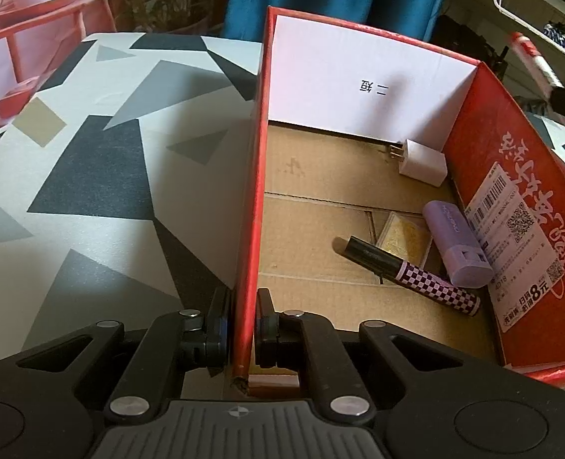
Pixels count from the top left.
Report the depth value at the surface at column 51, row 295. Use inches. approximately 9in
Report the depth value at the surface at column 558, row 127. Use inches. approximately 24in
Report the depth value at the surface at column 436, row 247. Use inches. approximately 12in
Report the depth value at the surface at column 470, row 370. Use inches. approximately 3in
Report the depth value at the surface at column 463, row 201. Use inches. approximately 14in
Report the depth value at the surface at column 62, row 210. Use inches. approximately 11in
